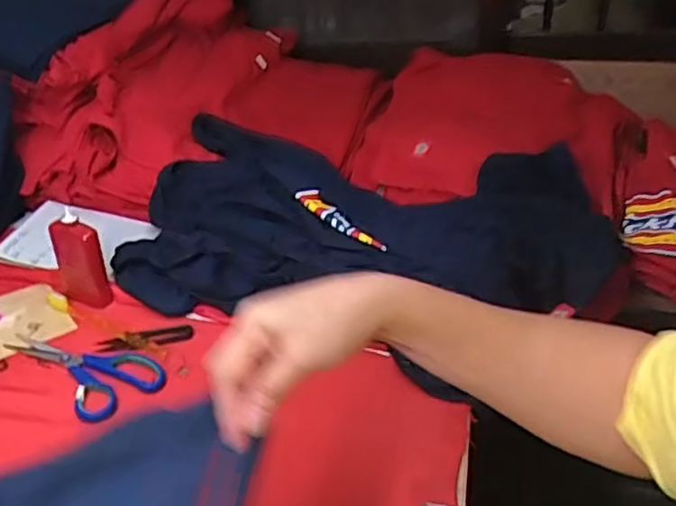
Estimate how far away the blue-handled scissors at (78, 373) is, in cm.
68.2
